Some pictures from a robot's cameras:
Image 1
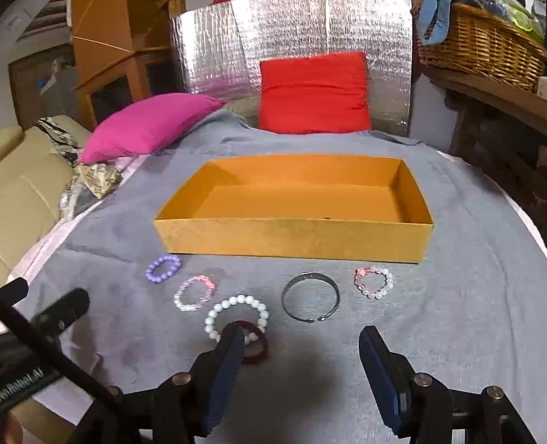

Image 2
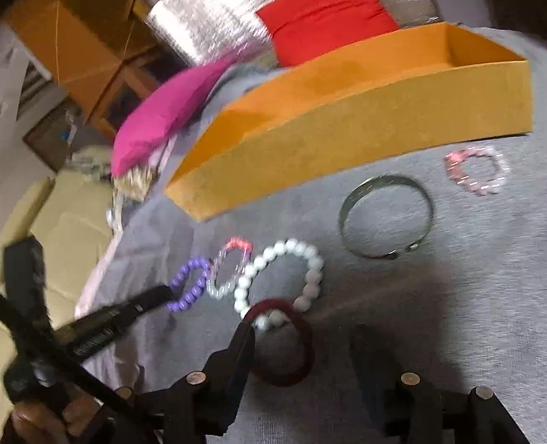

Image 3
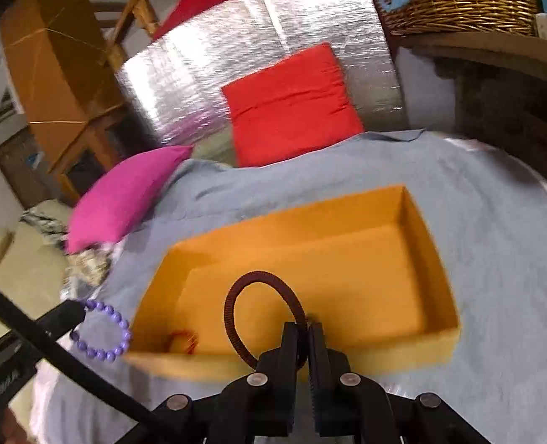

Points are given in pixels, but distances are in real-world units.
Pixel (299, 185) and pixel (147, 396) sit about 46 cm from each other.
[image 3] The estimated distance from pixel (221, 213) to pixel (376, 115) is 68 cm.
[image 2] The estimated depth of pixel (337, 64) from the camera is 30 cm.
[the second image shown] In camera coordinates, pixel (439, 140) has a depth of 16 cm.
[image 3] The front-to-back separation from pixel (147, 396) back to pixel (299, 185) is 25 cm.
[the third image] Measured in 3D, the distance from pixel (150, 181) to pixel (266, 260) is 44 cm.
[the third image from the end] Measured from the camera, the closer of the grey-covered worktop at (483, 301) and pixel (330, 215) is the grey-covered worktop at (483, 301).
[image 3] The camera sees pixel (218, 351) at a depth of 27 cm.
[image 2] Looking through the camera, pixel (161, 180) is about 62 cm away.
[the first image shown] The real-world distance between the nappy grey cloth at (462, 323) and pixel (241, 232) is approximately 28 cm.
